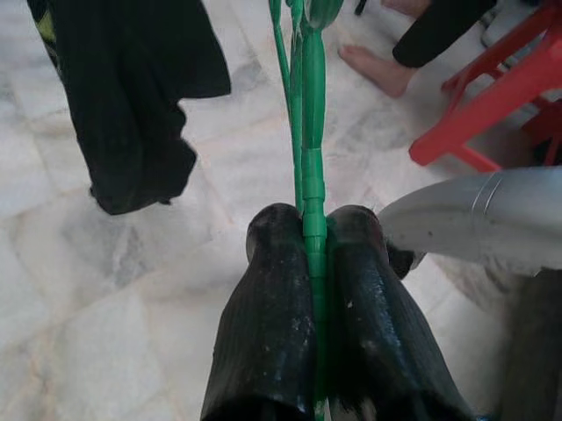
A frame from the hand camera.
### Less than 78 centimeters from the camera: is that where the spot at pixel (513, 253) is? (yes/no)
Yes

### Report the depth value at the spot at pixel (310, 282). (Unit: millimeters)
68 millimeters

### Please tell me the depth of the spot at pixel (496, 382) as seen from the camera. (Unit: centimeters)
85.5 centimeters

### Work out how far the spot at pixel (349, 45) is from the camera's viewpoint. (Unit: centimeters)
102.9 centimeters

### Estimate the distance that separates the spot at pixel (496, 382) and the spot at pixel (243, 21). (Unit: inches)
45.7 inches

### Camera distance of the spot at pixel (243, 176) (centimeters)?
86.8 centimeters

